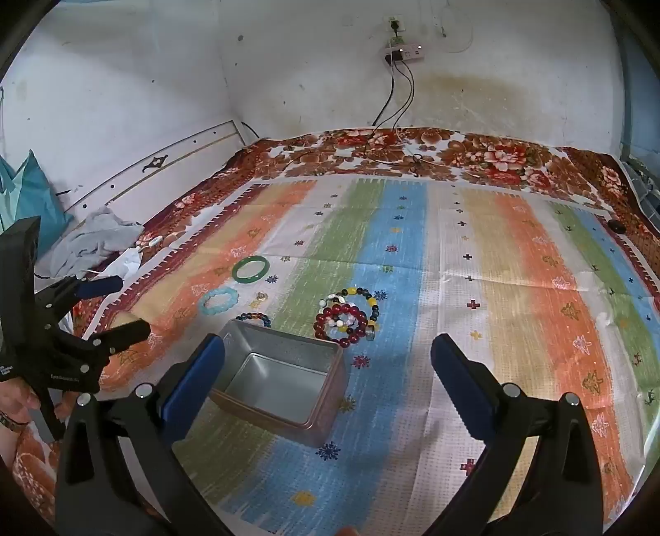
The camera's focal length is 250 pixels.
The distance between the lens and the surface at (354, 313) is 35.7 centimetres.
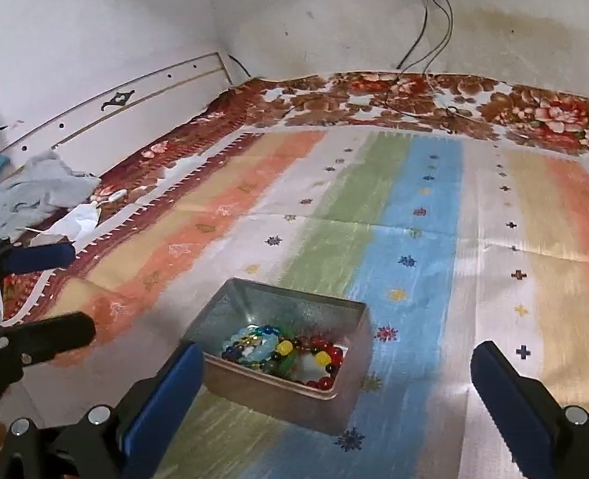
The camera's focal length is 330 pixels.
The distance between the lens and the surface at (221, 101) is 125.7 centimetres.
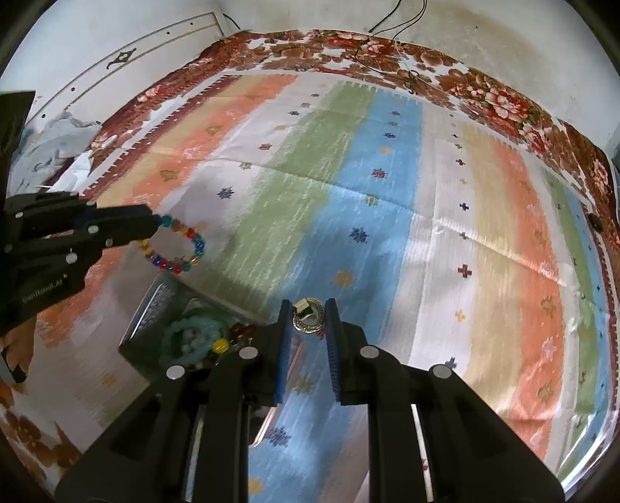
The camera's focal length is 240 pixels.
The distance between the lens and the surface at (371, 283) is 25.1 centimetres.
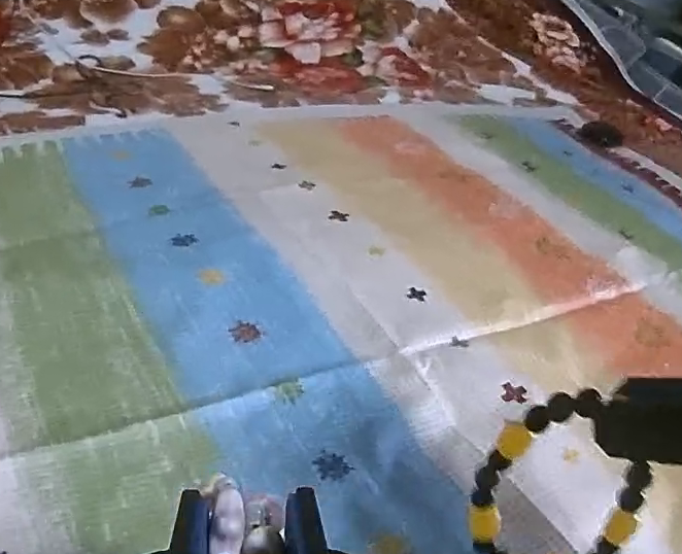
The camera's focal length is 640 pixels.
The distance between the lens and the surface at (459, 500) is 33.6 centimetres.
